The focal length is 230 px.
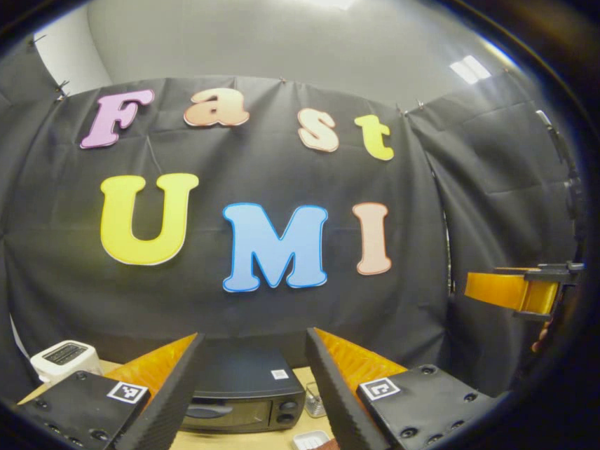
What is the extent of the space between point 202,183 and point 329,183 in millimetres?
458

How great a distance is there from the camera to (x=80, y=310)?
0.420 meters

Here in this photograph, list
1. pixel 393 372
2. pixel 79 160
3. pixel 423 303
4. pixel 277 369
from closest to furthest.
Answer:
1. pixel 393 372
2. pixel 277 369
3. pixel 79 160
4. pixel 423 303

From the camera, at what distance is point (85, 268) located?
0.462m

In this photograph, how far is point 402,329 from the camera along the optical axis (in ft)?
2.781

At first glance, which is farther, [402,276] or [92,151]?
[402,276]

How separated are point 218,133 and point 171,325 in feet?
2.536

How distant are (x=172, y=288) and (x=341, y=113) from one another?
1.062m

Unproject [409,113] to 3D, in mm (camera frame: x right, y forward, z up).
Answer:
(641, 978, 679)

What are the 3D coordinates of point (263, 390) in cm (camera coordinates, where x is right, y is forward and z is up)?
(-4.7, 31.4, -35.8)

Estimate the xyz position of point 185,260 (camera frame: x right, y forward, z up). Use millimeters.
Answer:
(-346, 610, -123)

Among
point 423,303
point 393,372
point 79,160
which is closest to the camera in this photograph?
point 393,372

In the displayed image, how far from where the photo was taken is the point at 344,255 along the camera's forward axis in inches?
31.91

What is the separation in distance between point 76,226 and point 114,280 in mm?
262

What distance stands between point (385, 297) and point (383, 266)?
5.80 inches

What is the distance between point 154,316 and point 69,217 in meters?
0.506

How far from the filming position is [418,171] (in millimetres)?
929

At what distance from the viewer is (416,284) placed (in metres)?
0.865

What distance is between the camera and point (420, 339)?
2.842ft

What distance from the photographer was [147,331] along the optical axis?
51.4 centimetres

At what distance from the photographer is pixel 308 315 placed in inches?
28.47

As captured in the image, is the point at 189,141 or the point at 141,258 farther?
the point at 189,141

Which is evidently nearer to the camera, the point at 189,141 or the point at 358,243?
the point at 189,141
